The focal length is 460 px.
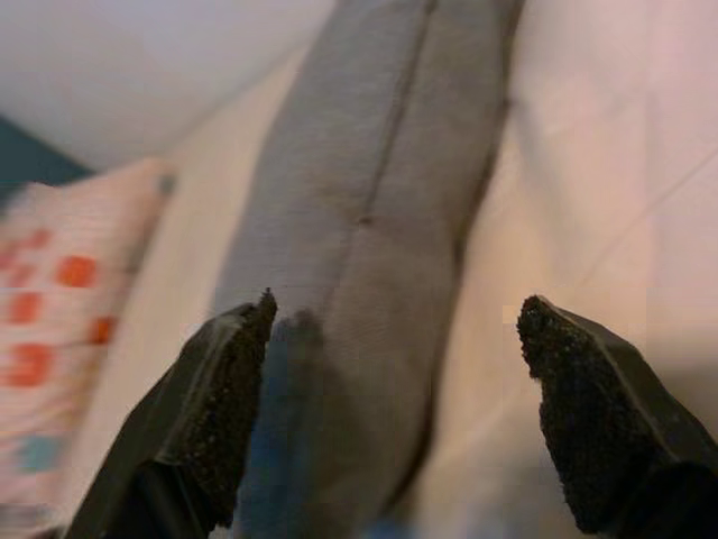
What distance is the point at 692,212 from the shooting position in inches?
5.01

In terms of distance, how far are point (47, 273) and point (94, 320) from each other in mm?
112

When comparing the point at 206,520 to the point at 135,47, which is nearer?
the point at 206,520

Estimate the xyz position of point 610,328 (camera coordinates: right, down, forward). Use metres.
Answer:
(0.072, 0.019, 0.130)

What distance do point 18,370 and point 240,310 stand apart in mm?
838

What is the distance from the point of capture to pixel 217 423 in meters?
0.07

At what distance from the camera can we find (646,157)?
14.3 centimetres

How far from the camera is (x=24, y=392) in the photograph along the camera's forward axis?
72.8 centimetres

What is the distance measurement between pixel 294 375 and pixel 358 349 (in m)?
0.02

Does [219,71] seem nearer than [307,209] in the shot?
No

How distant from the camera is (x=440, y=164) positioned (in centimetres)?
17.4

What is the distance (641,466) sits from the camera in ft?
0.23

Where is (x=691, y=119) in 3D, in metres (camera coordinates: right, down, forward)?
(0.103, -0.044, 0.140)

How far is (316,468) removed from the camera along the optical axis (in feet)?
0.33

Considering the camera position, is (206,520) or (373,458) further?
(373,458)

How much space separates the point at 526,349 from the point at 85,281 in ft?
2.89

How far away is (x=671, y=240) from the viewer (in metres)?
0.13

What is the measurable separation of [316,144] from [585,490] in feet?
0.44

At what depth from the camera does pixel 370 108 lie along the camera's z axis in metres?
0.17

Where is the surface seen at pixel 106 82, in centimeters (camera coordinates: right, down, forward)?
(-50.4, -36.2, 91.2)

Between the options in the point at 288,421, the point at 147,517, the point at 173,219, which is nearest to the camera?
the point at 147,517

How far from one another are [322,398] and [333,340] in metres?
0.02

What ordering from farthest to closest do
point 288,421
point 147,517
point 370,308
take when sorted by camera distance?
point 370,308, point 288,421, point 147,517
